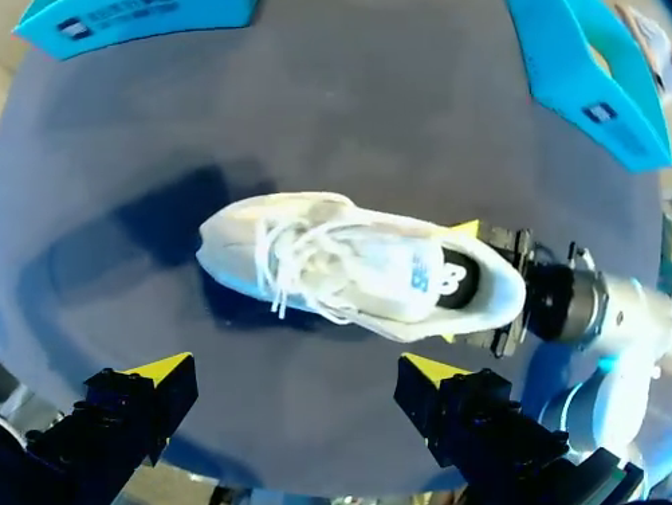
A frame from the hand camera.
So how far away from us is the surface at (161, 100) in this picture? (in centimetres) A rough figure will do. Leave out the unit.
26
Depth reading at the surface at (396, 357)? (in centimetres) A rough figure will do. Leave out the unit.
31
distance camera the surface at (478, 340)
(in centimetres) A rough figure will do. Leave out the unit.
26
